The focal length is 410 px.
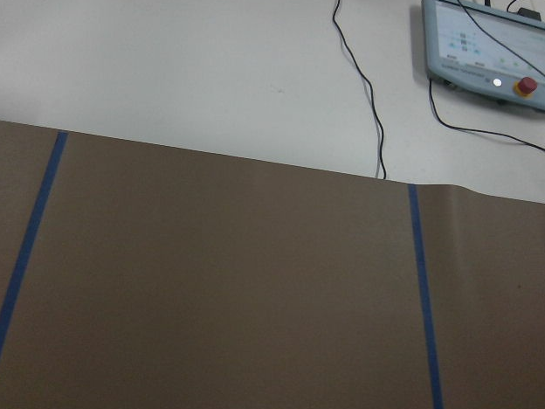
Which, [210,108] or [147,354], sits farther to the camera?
[210,108]

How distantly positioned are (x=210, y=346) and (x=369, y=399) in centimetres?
15.9

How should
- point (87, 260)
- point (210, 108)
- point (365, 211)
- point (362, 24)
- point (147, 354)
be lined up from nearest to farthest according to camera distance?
point (147, 354) < point (87, 260) < point (365, 211) < point (210, 108) < point (362, 24)

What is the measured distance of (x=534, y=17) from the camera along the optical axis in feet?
2.83

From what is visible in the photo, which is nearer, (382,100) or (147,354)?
(147,354)

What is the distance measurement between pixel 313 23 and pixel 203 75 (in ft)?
0.80

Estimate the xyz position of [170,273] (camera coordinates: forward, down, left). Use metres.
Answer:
(0.397, 0.067, 0.099)

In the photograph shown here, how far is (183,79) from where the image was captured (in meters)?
0.63

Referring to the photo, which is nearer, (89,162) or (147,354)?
(147,354)

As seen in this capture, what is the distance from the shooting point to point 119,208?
414 millimetres

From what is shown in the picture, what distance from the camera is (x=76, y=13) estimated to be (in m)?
0.65

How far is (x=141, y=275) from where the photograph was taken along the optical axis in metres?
0.39

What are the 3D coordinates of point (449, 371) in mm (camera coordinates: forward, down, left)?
(409, 169, -179)

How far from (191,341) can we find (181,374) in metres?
0.03

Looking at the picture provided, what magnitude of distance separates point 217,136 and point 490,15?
60.6cm

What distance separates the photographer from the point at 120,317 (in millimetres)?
372

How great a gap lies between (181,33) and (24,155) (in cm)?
35.9

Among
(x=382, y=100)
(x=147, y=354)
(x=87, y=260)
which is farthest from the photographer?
(x=382, y=100)

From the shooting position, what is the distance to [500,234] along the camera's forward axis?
49.3 centimetres

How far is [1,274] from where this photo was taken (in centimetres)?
36.7

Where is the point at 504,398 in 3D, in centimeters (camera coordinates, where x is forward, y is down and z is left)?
(40.9, 19.8, -23.6)

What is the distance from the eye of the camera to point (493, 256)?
478mm

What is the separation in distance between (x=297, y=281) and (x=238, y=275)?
0.200ft
